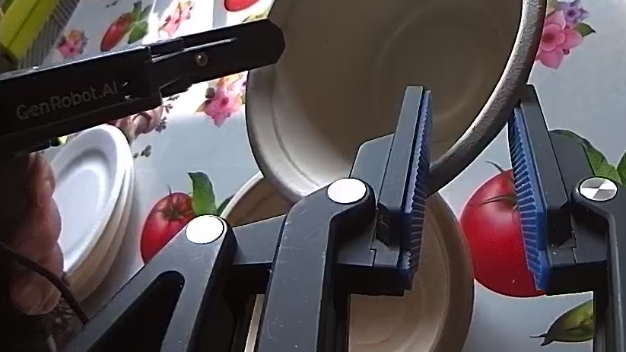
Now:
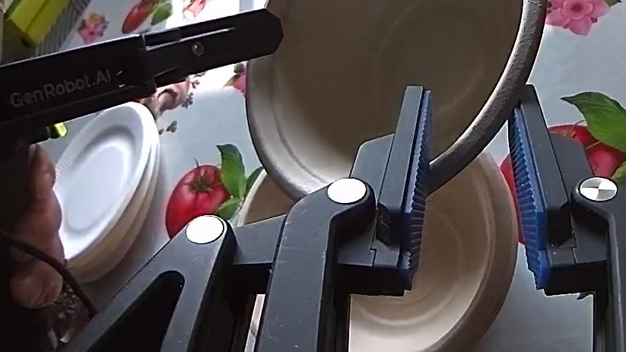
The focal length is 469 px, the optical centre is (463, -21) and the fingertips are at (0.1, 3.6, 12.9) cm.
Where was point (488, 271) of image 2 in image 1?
[446, 319]
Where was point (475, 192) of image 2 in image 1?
[434, 239]
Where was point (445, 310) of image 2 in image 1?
out of view
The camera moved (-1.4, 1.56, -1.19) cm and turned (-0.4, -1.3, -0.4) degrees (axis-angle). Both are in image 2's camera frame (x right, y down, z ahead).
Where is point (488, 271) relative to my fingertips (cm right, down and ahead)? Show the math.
Match in image 1: (446, 319)
Lens distortion: too large to triangulate
Estimated depth ≈ 14.5 cm
Right of the camera ≈ 0.9 cm
Down from the camera ≈ 10.5 cm
Offset = (right, down, depth) - fingertips = (0.9, 10.5, 14.5) - (0.1, 3.6, 12.9) = (0.8, 6.9, 1.6) cm
Between the fingers? no
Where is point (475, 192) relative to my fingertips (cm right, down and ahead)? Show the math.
Match in image 1: (434, 239)
Lens distortion: too large to triangulate
Estimated depth ≈ 18.1 cm
Right of the camera ≈ 0.5 cm
Down from the camera ≈ 8.9 cm
Offset = (right, down, depth) - fingertips = (0.5, 8.9, 18.1) - (0.1, 3.6, 12.9) = (0.4, 5.3, 5.2) cm
Between the fingers? no
